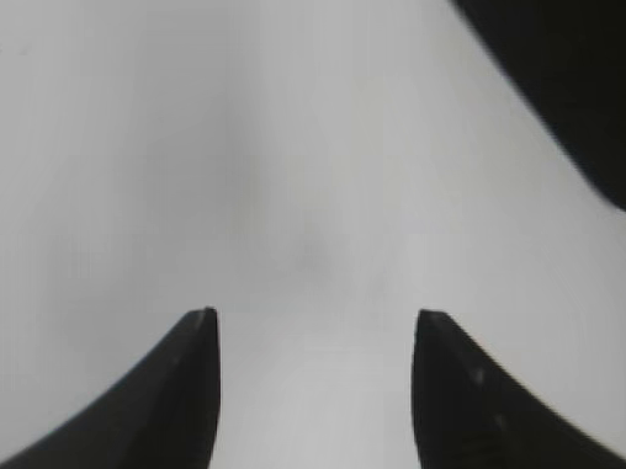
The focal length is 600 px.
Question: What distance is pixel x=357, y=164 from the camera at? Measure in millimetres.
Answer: 282

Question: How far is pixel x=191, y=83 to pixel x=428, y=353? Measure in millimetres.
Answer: 206

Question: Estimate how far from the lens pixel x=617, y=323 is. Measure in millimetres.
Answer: 294

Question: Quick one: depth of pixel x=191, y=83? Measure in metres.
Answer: 0.275

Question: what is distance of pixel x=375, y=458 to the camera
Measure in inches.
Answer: 11.3

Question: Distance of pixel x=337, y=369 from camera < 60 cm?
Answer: yes

